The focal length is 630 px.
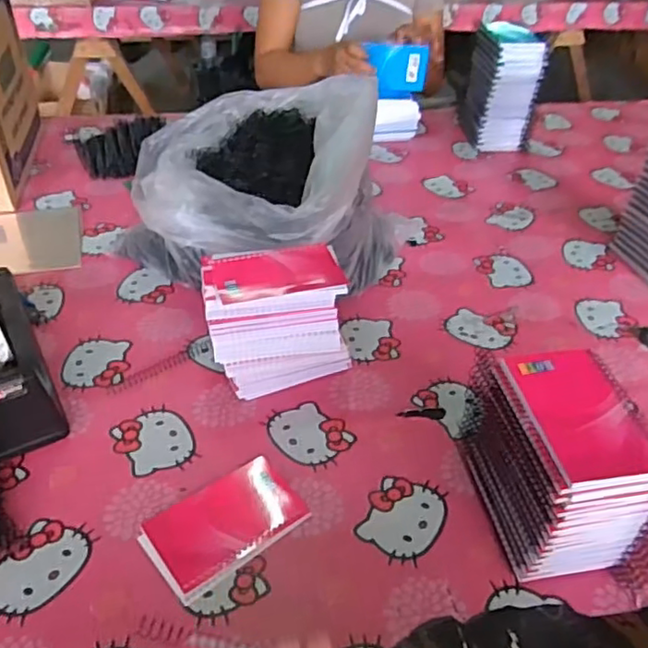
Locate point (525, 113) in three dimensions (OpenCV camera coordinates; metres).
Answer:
(0.376, -0.393, 1.167)

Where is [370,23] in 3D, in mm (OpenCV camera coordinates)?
(101, -653, 1359)

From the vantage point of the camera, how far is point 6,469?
1.981 ft

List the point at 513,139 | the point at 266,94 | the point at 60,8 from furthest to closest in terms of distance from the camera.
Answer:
the point at 60,8, the point at 513,139, the point at 266,94

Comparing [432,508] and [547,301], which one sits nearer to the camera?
[432,508]

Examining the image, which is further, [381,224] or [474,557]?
[381,224]

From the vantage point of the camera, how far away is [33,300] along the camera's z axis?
80.2cm

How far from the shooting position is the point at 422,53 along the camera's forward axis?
1.186m

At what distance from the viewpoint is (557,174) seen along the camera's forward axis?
1162mm

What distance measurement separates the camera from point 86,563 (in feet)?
1.751

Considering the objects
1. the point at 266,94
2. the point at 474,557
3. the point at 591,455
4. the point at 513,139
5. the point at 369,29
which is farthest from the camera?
the point at 369,29

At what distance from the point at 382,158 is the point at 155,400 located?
2.353 feet

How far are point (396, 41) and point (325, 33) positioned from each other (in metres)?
0.229

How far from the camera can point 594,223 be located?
103.0cm

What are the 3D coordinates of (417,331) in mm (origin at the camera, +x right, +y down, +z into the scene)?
(118, 10, 790)

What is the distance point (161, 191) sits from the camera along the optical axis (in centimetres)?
78.0

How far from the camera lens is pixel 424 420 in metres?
0.669

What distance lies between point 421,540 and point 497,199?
2.244ft

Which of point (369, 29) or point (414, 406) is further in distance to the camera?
point (369, 29)

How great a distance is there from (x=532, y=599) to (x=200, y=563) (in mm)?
281

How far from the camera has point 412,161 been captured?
1.180 meters

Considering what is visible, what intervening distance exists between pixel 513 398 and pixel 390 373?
0.227 m

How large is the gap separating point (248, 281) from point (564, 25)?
2265mm
